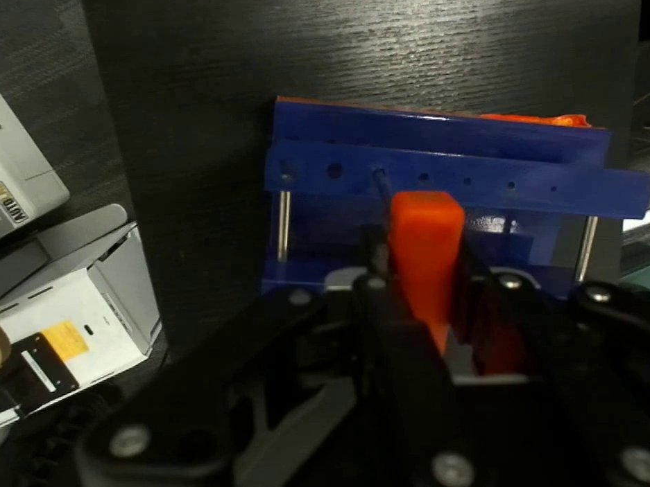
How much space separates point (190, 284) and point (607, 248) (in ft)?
0.983

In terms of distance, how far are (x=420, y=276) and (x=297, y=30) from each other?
226 mm

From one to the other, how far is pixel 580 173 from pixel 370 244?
0.395 feet

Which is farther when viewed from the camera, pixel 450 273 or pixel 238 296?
pixel 238 296

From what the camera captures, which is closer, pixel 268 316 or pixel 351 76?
pixel 268 316

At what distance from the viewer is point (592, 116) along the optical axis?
0.333 meters

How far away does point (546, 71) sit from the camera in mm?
325

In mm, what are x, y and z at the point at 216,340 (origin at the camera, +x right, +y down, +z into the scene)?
(-22, 20, 105)

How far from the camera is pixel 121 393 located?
161.0cm

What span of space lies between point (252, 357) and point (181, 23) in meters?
0.279

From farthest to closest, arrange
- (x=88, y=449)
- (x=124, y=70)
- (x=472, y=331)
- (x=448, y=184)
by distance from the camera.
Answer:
1. (x=124, y=70)
2. (x=448, y=184)
3. (x=472, y=331)
4. (x=88, y=449)

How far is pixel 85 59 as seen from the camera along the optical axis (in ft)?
4.289

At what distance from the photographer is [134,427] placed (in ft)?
0.267

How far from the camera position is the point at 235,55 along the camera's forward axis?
322mm

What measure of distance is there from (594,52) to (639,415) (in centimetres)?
31.4

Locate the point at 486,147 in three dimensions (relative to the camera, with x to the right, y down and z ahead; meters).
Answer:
(0.076, -0.045, 0.239)

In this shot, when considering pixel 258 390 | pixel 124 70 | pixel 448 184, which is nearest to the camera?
pixel 258 390

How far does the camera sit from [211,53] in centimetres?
32.1

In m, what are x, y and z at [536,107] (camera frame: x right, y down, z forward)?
(0.138, -0.089, 0.331)

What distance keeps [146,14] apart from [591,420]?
1.075 ft

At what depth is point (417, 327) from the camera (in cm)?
10.0

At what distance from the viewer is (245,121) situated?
0.332 m
